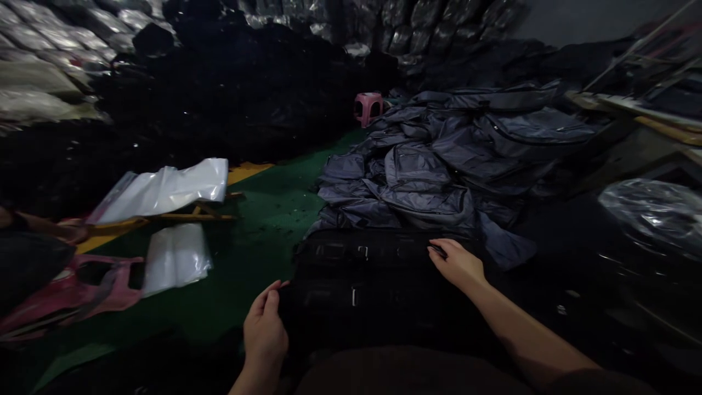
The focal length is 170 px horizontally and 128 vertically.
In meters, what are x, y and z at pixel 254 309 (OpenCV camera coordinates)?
(-0.175, 0.250, 0.299)

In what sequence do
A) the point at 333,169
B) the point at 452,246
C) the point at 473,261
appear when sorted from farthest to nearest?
the point at 333,169
the point at 452,246
the point at 473,261

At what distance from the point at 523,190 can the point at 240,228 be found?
1.70m

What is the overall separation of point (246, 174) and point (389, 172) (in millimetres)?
1295

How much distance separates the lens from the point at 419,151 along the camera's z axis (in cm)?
113.6

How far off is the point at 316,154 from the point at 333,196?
2.412 feet

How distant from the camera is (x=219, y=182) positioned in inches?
36.59

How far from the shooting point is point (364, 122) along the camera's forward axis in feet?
7.44

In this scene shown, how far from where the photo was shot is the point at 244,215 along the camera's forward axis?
1.18 meters

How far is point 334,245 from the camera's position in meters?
0.39

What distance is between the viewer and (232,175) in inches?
62.16

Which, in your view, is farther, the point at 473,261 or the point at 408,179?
the point at 408,179

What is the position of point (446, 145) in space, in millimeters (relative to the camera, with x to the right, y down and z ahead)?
(553, -439, 1064)

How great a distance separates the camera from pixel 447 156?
1053 millimetres

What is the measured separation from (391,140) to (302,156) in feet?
2.67

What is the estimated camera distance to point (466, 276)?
0.32 metres

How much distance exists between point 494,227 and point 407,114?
1.21 m

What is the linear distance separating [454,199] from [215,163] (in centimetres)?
137.7

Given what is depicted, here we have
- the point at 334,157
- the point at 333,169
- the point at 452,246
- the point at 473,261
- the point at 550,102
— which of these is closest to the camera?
the point at 473,261

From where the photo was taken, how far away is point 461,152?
1015mm

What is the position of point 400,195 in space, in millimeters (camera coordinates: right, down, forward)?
(266, -32, 1027)

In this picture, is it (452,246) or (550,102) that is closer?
(452,246)

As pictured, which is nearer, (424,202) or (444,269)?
(444,269)
